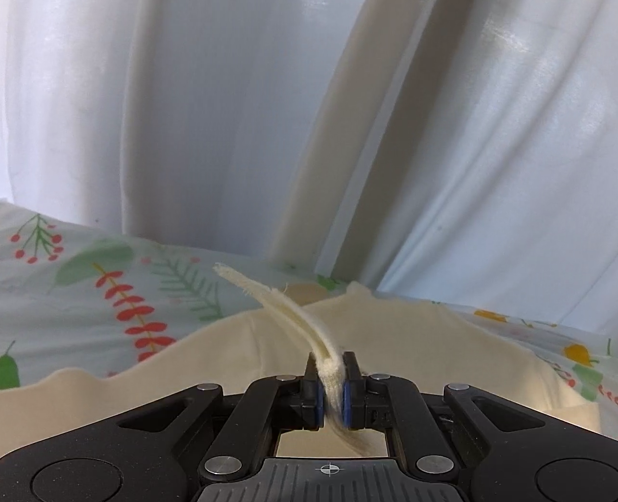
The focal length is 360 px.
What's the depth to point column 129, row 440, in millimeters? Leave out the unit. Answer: 62
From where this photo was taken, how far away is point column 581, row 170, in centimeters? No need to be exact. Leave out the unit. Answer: 32
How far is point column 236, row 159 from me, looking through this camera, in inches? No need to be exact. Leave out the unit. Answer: 13
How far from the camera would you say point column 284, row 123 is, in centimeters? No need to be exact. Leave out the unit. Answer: 31
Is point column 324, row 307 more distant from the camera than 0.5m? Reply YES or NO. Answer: NO
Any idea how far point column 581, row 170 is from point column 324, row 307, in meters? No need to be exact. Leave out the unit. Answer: 0.34
